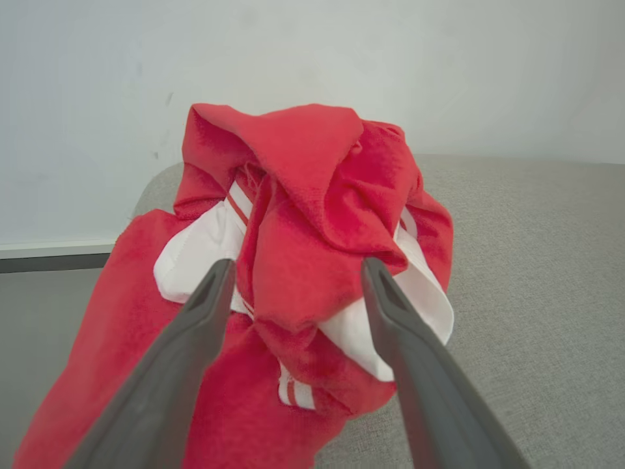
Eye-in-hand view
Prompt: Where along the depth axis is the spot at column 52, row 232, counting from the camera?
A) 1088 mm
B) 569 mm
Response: B

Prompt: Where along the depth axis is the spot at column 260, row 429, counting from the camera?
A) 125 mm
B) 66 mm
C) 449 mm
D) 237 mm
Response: A

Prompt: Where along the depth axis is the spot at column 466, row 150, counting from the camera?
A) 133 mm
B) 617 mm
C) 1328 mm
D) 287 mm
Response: B

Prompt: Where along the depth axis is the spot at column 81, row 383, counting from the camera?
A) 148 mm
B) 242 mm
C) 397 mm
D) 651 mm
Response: A

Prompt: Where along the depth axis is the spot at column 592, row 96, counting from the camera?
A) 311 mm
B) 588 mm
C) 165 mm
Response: B

